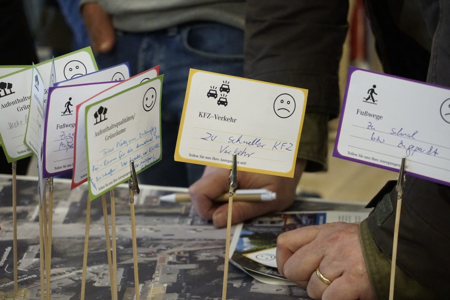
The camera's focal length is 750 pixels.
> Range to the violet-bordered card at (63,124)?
Approx. 833 mm.
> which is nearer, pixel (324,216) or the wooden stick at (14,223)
The wooden stick at (14,223).
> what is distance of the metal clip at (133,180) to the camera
Approx. 861 mm.
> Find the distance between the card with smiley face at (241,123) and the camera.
Approx. 853 mm.
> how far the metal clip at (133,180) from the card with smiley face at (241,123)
Approx. 140 mm.
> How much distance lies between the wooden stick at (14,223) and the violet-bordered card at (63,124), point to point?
Approx. 192 mm.
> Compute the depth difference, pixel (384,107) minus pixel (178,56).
Approx. -510 mm.
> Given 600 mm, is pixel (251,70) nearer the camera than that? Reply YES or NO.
NO.
